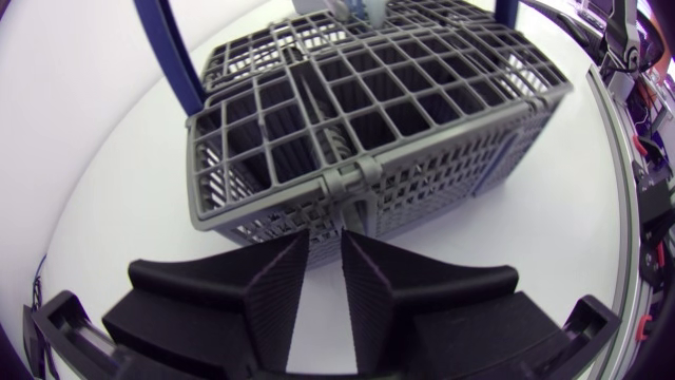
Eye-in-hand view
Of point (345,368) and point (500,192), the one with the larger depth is point (500,192).
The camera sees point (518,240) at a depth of 15.1 centimetres.
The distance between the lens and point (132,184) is 26.6 centimetres.
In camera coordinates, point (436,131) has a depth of 9.1 centimetres.
